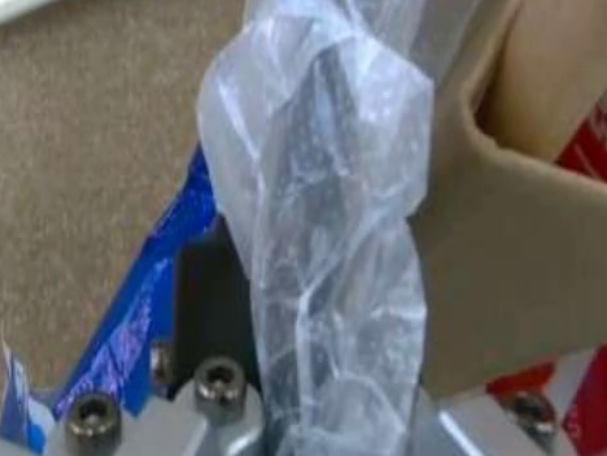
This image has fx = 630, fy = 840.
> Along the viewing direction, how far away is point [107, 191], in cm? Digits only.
41.7
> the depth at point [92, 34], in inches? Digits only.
17.7
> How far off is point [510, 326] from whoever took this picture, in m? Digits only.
0.135
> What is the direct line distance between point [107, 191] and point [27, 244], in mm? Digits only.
59
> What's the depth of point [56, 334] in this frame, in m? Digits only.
0.378
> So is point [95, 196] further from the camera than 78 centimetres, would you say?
no
